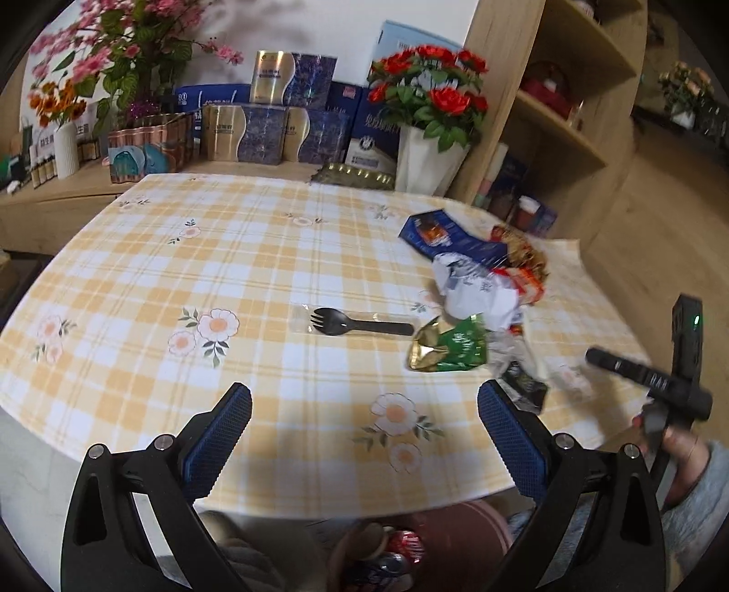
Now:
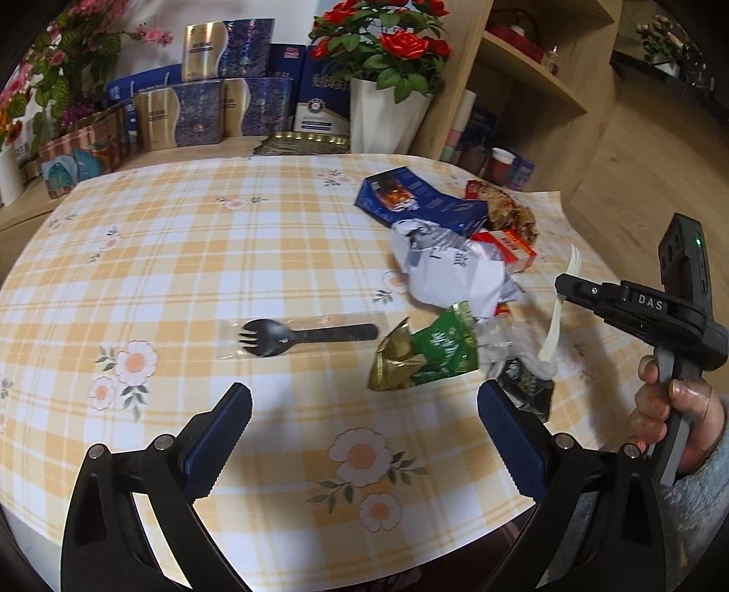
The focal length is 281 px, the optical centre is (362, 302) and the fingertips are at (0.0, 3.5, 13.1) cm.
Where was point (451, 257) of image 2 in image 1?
[479, 284]
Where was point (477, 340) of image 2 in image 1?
[488, 344]
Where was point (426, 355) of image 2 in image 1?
[449, 347]
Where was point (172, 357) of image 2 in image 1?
[252, 325]
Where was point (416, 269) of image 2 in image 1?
[453, 292]
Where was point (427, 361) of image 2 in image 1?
[449, 351]
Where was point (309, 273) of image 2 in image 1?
[363, 283]
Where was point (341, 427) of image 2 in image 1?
[382, 391]
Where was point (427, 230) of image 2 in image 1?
[463, 263]
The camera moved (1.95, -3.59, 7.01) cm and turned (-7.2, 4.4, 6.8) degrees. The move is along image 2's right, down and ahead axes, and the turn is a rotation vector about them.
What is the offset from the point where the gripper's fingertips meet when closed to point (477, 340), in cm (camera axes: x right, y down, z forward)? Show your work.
In image 1: (488, 344)
Lens distortion: small
Corrected for the turn = (488, 344) rotated by (7.2, -4.4, -6.8) degrees = (464, 294)
Disparity in y = 294 − 340 = -46 px
Pixels from centre = 294 − 302 = -8 px
Depth = (focal length × move down − pixels from centre × move ahead) / disparity = (281 × (-3.59) − (-8) × 7.01) / (-46) = (-1008.79 − (-56.08)) / (-46) = -952.71 / (-46) = 20.7 cm
Right of the camera ≈ 9.1 cm
Down from the camera ≈ 3.0 cm
Offset = (right, down, depth) − fingertips = (9.1, 3.0, 20.7) − (0.0, 3.5, 13.1) = (9.1, -0.5, 7.6) cm
Between the fingers? no
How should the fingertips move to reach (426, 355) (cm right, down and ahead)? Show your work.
In image 1: (449, 347)
Lens distortion: small
Corrected for the turn = (449, 347) rotated by (7.2, -4.4, -6.8) degrees = (428, 302)
Disparity in y = 302 − 355 = -53 px
Pixels from centre = 302 − 302 = 0 px
Depth = (focal length × move down − pixels from centre × move ahead) / disparity = (281 × (-3.59) − 0 × 7.01) / (-53) = (-1008.79 − 0) / (-53) = -1008.79 / (-53) = 19.0 cm
Right of the camera ≈ 4.5 cm
Down from the camera ≈ 3.7 cm
Offset = (right, down, depth) − fingertips = (4.5, 3.7, 19.0) − (0.0, 3.5, 13.1) = (4.5, 0.2, 5.9) cm
Between the fingers? no
